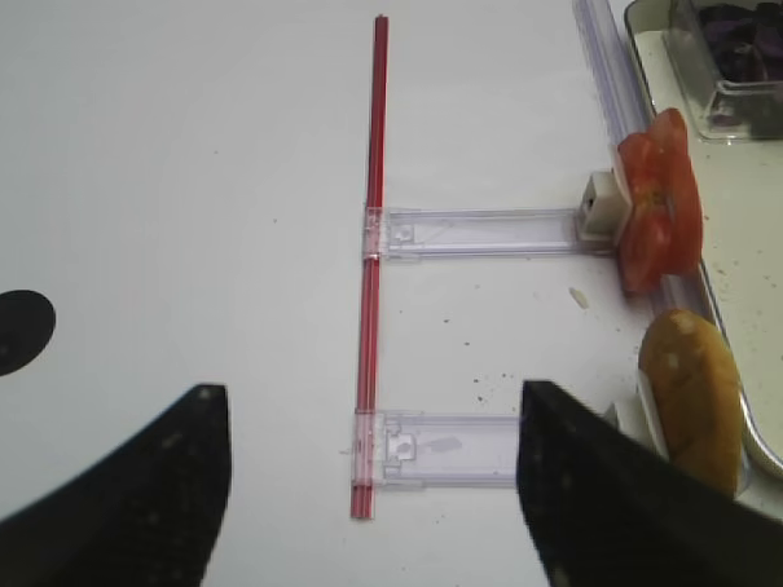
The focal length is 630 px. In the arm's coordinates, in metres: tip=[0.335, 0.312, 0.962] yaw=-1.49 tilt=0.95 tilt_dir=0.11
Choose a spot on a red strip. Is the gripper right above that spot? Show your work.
Red strip: pixel (366, 365)
Spot straight below the gripper: (389, 583)
Gap right in the image ~ -0.010 m
Gap up in the image ~ 0.111 m
Image right, in the arm's axes = (cos(yaw), sin(yaw)) = (cos(-1.49), sin(-1.49)) = (0.081, -0.997)
Image up, in the arm's axes = (-sin(yaw), cos(yaw)) = (0.997, 0.081)
Move = gap right * image right + gap up * image up = -0.010 * (0.081, -0.997) + 0.111 * (0.997, 0.081) = (0.110, 0.019) m
New position = tip + move = (0.335, 0.312) + (0.110, 0.019) = (0.445, 0.331) m
Length of the move = sqrt(0.110**2 + 0.019**2) = 0.112 m
Lined up (within 0.02 m)? 0.112 >= 0.02, so no
